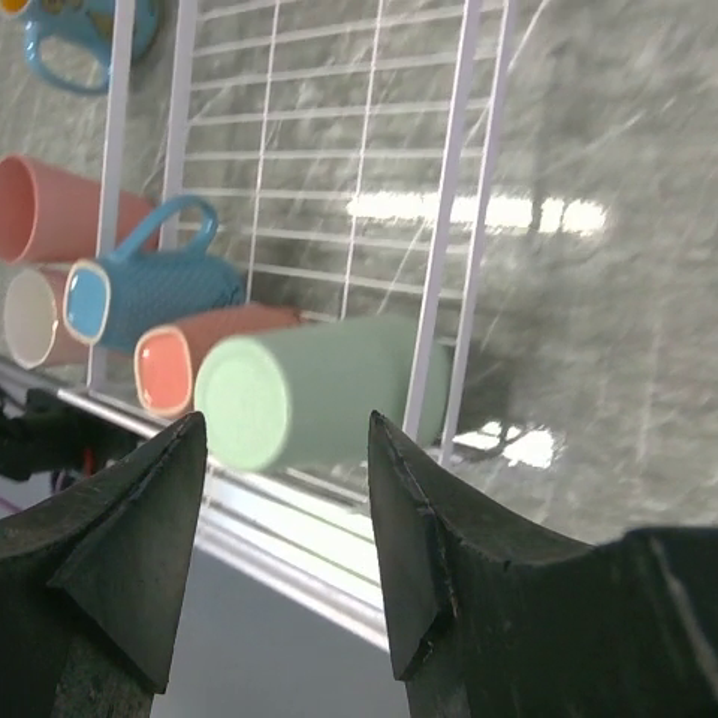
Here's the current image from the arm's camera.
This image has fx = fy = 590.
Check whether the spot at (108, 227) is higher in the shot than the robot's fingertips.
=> Yes.
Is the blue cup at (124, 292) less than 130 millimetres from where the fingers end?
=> No.
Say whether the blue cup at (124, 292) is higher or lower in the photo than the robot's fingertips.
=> Higher.
